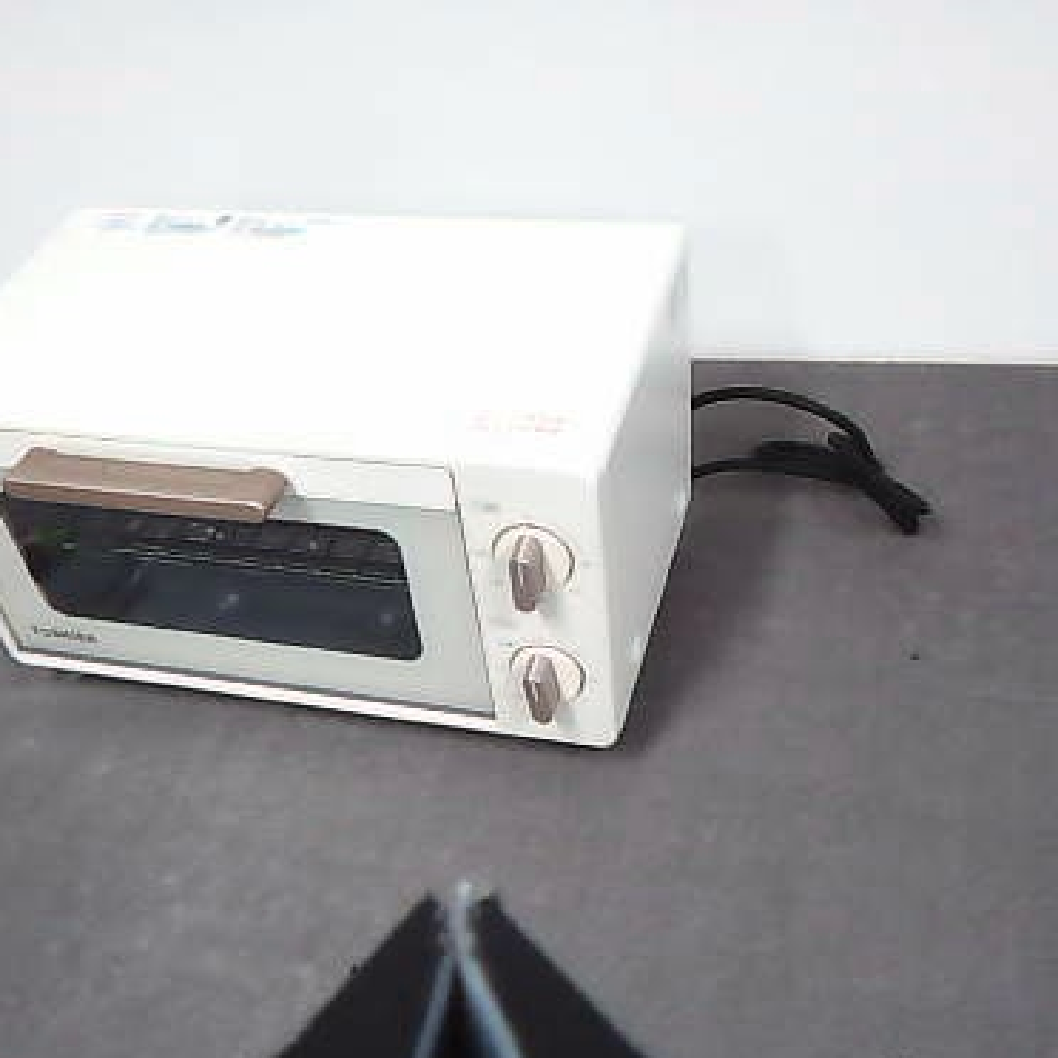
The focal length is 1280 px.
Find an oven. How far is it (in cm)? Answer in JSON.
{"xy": [334, 345], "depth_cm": 61.6}
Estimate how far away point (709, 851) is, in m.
0.64
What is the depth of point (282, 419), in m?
0.58
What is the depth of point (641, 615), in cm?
66.7
